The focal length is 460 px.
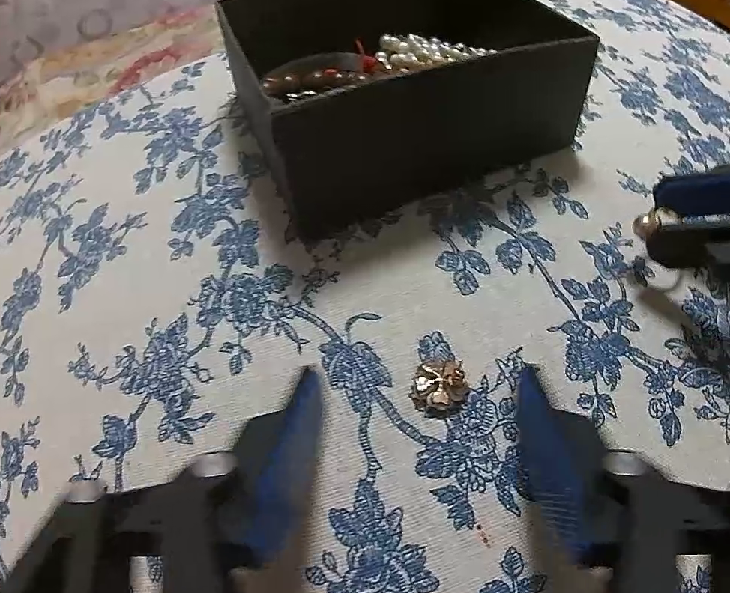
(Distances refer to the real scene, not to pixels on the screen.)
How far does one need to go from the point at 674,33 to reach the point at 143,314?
16.08 inches

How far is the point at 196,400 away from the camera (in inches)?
5.31

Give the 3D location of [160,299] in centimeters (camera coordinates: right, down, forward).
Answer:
(-7.5, 0.2, 15.8)

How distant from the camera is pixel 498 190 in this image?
6.82 inches

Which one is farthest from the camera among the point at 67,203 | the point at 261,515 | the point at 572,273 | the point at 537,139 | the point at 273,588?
the point at 67,203

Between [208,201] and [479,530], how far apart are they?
15.8cm

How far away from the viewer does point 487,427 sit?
122 millimetres

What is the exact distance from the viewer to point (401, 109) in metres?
0.134

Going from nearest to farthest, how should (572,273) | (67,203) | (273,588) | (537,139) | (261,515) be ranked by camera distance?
(261,515)
(273,588)
(572,273)
(537,139)
(67,203)

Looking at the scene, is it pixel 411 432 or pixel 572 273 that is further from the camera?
pixel 572 273

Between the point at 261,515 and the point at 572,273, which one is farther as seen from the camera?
the point at 572,273

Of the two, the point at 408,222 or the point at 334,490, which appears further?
the point at 408,222

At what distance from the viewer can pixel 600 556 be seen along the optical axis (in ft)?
0.207

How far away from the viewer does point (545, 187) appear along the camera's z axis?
172 millimetres

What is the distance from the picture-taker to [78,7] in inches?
53.20

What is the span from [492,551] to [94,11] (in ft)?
7.023

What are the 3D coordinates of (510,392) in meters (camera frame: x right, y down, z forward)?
(0.042, 0.028, 0.127)

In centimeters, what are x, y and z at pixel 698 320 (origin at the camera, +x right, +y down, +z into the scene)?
(11.6, 1.1, 13.1)

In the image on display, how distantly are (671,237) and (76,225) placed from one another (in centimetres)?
24.4

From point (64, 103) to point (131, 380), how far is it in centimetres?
105.7

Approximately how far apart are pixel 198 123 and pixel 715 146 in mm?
276

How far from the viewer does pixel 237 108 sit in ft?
0.736

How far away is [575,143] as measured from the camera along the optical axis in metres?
0.187
